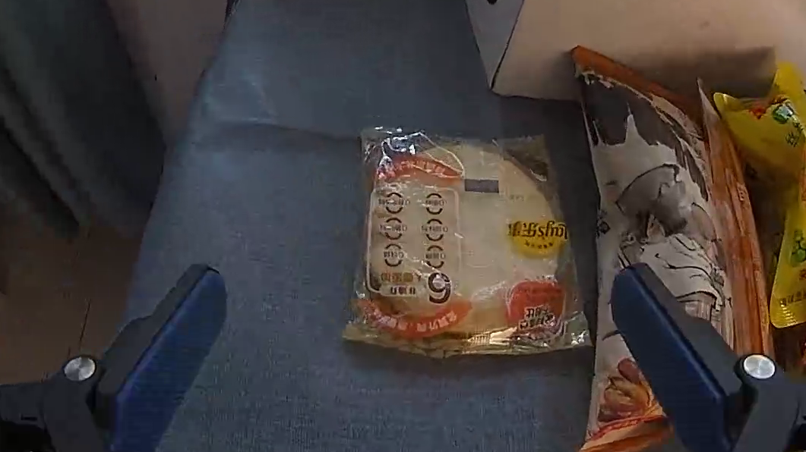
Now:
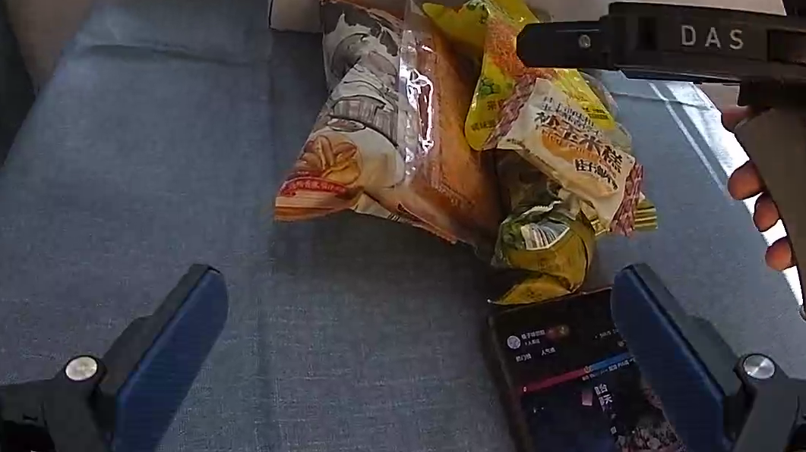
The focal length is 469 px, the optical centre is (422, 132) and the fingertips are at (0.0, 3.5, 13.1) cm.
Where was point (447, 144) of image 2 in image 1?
[763, 335]
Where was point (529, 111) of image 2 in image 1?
out of view
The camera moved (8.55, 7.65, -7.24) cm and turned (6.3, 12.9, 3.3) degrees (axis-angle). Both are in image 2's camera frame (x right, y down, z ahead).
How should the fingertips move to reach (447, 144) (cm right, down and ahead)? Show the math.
In image 1: (763, 335)
Lens distortion: too large to triangulate
Depth by eye ≈ 20.6 cm
Right of the camera = (x - centre x) × depth / focal length = (447 - 422) × 20.6 / 469 = 1.1 cm
Down from the camera = (y - centre y) × depth / focal length = (144 - 132) × 20.6 / 469 = 0.5 cm
From the fingertips = (right, down, depth) - fingertips = (1.1, 0.5, 20.6) - (0.0, 3.5, 13.1) = (1.1, -3.0, 7.5) cm
Between the fingers? no
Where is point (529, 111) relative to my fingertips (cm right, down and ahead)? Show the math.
In image 1: out of view, so can't triangulate
Depth by eye ≈ 20.3 cm
Right of the camera = (x - centre x) × depth / focal length = (529 - 422) × 20.3 / 469 = 4.6 cm
Down from the camera = (y - centre y) × depth / focal length = (111 - 132) × 20.3 / 469 = -0.9 cm
From the fingertips = (right, down, depth) - fingertips = (4.6, -0.9, 20.3) - (0.0, 3.5, 13.1) = (4.6, -4.4, 7.2) cm
Between the fingers? no
